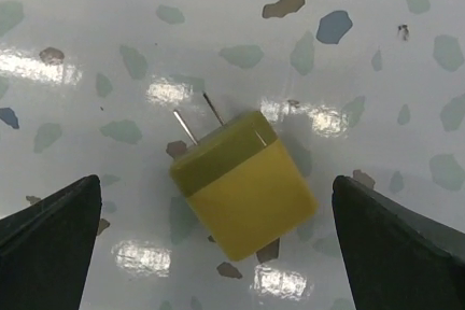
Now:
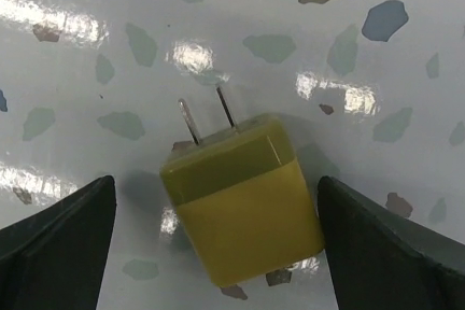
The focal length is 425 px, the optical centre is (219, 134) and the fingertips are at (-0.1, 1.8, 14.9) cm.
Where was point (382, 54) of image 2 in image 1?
[335, 54]
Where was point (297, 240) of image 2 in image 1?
[291, 210]
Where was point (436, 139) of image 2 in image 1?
[387, 120]
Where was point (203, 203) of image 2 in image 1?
[209, 190]
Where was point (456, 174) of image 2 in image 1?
[407, 149]
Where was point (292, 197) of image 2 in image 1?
[281, 172]
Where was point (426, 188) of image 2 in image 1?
[384, 163]
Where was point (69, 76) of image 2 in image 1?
[73, 94]
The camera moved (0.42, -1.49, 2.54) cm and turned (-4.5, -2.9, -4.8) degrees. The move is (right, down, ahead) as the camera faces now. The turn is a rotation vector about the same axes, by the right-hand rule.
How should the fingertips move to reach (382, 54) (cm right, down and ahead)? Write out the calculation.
Match in image 1: (335, 54)
Lens distortion: small
Without the rotation = (335, 54) rotated by (4.5, 2.9, 4.8) degrees = (369, 29)
Parallax in y = 29 - 54 = -25 px
Pixels from centre = 29 - 134 = -105 px
Depth = (focal length * move down - pixels from centre * move ahead) / parallax = (425 * (-1.49) - (-105) * 2.54) / (-25) = (-633.25 - (-266.7)) / (-25) = -366.55 / (-25) = 14.7 cm
Right of the camera = (x - centre x) * depth / focal length = (382 - 219) * 14.7 / 425 = 5.6 cm
Down from the camera = (y - centre y) * depth / focal length = (54 - 134) * 14.7 / 425 = -2.8 cm
Offset = (right, down, depth) - fingertips = (5.6, -2.8, 14.7) - (-0.1, 1.8, 14.9) = (5.7, -4.6, -0.2) cm
Would closing now pinch that exact spot? no
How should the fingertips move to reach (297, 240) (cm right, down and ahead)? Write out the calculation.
Match in image 1: (291, 210)
Lens distortion: small
Without the rotation = (291, 210) rotated by (4.5, 2.9, 4.8) degrees = (307, 183)
Parallax in y = 183 - 240 = -57 px
Pixels from centre = 183 - 134 = 49 px
Depth = (focal length * move down - pixels from centre * move ahead) / parallax = (425 * (-1.49) - 49 * 2.54) / (-57) = (-633.25 - 124.46) / (-57) = -757.71 / (-57) = 13.3 cm
Right of the camera = (x - centre x) * depth / focal length = (297 - 219) * 13.3 / 425 = 2.4 cm
Down from the camera = (y - centre y) * depth / focal length = (240 - 134) * 13.3 / 425 = 3.3 cm
Offset = (right, down, depth) - fingertips = (2.4, 3.3, 13.3) - (-0.1, 1.8, 14.9) = (2.5, 1.5, -1.6) cm
Would closing now pinch that exact spot? maybe
